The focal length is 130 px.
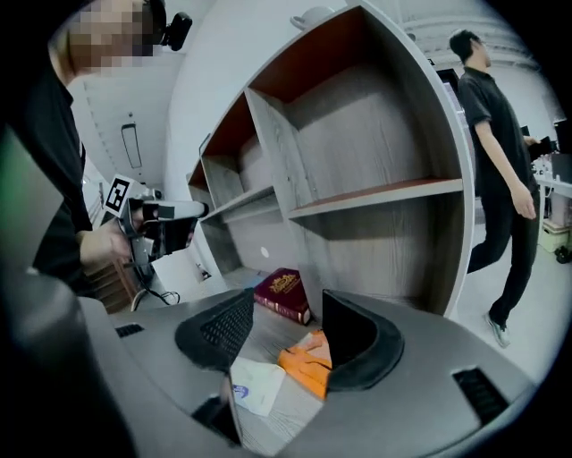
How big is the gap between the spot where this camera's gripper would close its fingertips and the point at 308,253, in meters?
0.18

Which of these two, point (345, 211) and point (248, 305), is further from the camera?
point (345, 211)

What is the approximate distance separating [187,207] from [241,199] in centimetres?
14.1

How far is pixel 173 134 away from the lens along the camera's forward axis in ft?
3.55

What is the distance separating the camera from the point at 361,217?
275 mm

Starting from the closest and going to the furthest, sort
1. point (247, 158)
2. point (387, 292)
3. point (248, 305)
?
1. point (248, 305)
2. point (387, 292)
3. point (247, 158)

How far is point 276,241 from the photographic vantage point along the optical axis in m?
0.49

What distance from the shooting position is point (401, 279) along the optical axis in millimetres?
248

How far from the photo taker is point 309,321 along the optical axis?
29.4 cm

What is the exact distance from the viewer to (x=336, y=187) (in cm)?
29.2

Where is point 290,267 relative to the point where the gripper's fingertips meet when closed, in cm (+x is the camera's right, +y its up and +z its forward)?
(2.0, -9.7, 38.9)

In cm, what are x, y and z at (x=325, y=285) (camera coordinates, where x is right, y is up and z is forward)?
(10.2, -15.2, 32.6)

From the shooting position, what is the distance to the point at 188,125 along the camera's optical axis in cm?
73.7

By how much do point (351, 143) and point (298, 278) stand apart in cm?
40.0

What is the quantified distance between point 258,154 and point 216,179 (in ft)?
0.58

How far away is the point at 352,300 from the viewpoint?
7.3 cm

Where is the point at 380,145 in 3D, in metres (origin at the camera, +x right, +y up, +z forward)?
(0.178, 0.156, 0.203)

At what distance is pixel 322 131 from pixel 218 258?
2.486 ft

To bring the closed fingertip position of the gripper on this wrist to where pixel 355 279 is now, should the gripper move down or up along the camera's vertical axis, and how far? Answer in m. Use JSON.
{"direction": "down", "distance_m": 0.090}

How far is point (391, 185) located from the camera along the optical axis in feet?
0.59

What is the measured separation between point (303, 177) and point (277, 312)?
1.186 ft

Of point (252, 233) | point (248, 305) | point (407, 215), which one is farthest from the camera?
point (252, 233)

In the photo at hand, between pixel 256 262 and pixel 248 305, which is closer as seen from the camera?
pixel 248 305

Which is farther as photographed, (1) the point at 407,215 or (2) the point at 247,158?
(2) the point at 247,158

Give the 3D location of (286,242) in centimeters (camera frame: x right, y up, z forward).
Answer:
(0.0, -5.4, 46.4)

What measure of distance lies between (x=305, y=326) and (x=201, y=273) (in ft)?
7.15

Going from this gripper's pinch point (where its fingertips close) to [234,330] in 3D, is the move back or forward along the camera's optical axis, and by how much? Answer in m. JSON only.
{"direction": "back", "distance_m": 0.040}
